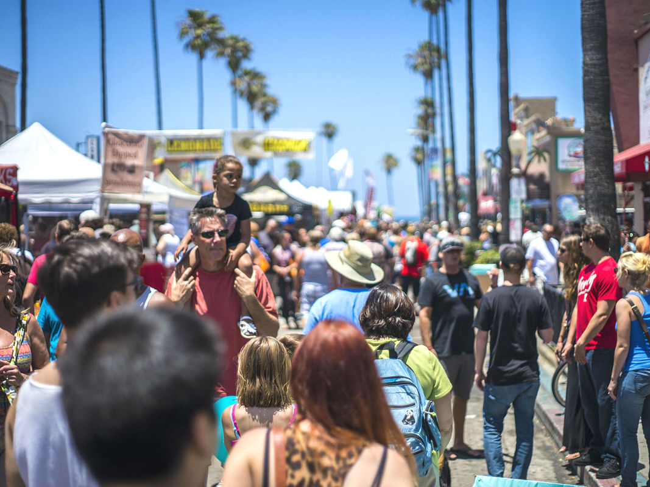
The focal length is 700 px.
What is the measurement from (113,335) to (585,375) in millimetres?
5296

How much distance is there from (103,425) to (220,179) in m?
4.08

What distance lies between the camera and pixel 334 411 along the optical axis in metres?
2.06

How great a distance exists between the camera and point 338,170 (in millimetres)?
29811

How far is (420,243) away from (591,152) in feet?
25.4

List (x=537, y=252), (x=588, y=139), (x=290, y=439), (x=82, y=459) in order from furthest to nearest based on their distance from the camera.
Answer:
(x=537, y=252) > (x=588, y=139) > (x=290, y=439) > (x=82, y=459)

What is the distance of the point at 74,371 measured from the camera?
4.46ft

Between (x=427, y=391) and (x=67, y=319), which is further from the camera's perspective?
(x=427, y=391)

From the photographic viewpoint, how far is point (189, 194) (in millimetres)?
20446

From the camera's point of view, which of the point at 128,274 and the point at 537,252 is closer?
the point at 128,274

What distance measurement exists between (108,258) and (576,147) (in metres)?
34.1

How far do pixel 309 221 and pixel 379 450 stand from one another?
31242mm

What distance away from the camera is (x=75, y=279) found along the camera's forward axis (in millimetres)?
2136

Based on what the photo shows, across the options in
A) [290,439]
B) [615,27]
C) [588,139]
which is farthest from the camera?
[615,27]

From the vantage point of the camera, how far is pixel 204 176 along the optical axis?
6690 centimetres

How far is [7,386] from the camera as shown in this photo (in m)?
3.73

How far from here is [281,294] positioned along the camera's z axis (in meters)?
14.1

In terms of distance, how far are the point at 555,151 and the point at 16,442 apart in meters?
34.3

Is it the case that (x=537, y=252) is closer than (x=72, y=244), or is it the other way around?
(x=72, y=244)

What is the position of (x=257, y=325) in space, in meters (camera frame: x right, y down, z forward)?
(-0.43, 0.52, 4.44)

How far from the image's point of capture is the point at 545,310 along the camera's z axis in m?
5.54

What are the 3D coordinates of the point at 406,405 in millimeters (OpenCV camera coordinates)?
(363, 721, 3107)

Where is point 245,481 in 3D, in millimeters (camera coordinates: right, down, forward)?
(-228, 685, 2014)
